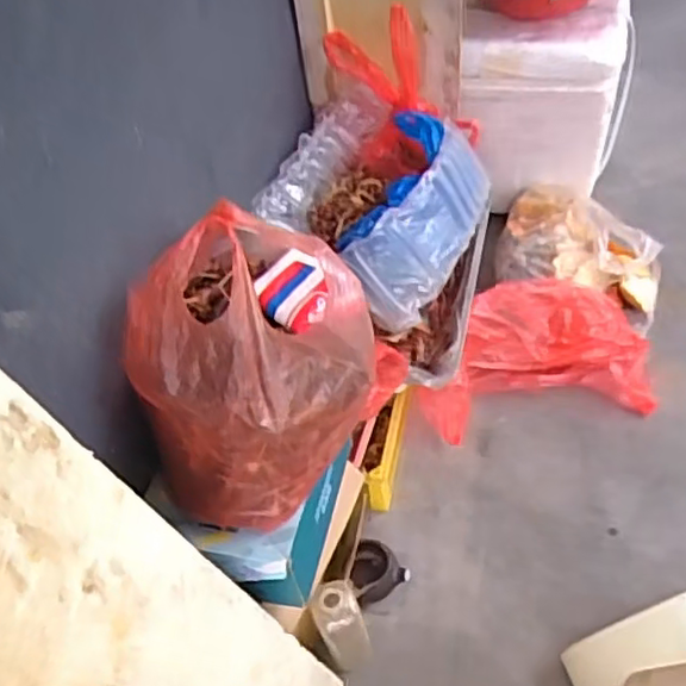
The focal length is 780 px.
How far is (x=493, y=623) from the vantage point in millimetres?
1020

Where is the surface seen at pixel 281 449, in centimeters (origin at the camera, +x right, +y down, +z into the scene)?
(-5.6, 9.8, 70.9)

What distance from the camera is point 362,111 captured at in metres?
1.16

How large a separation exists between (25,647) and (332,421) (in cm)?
34.4

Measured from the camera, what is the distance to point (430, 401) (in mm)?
1142

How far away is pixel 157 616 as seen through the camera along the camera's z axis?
62.3 centimetres

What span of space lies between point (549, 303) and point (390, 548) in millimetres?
461

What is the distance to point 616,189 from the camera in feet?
4.80

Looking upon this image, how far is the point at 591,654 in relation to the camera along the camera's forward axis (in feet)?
3.12

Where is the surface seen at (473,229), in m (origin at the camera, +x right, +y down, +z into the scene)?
(0.181, -0.157, 1.091)

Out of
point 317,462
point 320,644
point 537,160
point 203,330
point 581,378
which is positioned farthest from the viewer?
point 537,160

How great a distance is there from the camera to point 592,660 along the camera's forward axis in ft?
3.12

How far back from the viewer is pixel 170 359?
680mm

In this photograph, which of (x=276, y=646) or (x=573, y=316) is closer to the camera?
(x=276, y=646)

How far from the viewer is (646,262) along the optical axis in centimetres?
124.3

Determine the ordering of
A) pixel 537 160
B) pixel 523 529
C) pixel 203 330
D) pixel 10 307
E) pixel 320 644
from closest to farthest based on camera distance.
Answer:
pixel 10 307 → pixel 203 330 → pixel 320 644 → pixel 523 529 → pixel 537 160

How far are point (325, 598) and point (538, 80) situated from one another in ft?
2.69

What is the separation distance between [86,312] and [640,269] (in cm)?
89.7

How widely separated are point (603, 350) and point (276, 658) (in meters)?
0.70

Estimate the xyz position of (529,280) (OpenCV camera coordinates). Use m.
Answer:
(0.293, -0.098, 1.234)

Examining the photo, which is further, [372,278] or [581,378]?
[581,378]

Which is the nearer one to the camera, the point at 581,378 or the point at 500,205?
the point at 581,378

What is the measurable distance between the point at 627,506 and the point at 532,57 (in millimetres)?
672
